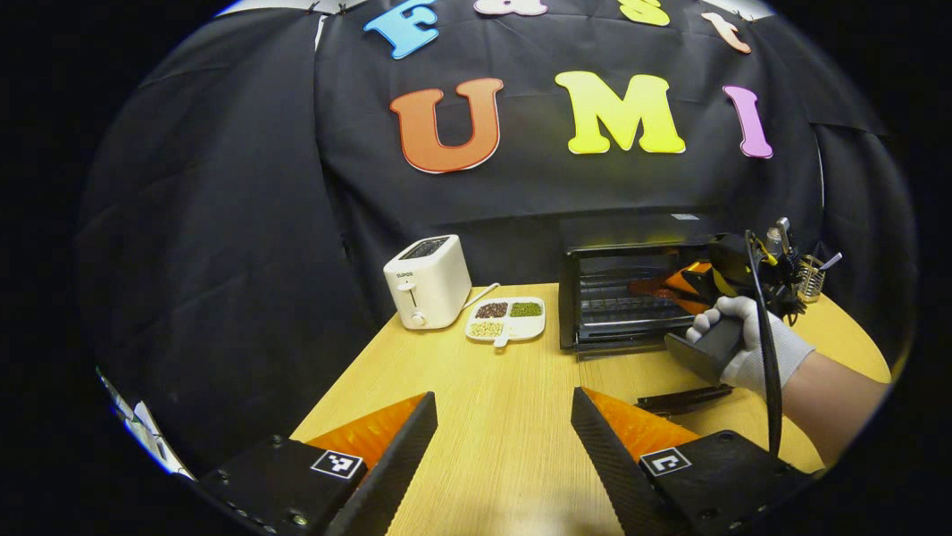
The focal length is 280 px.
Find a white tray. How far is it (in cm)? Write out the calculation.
Pixel: (519, 326)
Endpoints: (467, 322), (544, 322)
Apparent span = 544 - 467 = 77 px
True span ≈ 14.9 cm
Distance from the camera = focal length * true span / apparent span = 280 * 14.9 / 77 = 54.2 cm
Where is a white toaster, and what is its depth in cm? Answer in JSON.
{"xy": [427, 272], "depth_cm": 49.8}
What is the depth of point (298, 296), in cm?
58.6
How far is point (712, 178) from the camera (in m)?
0.60
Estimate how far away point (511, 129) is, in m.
0.62
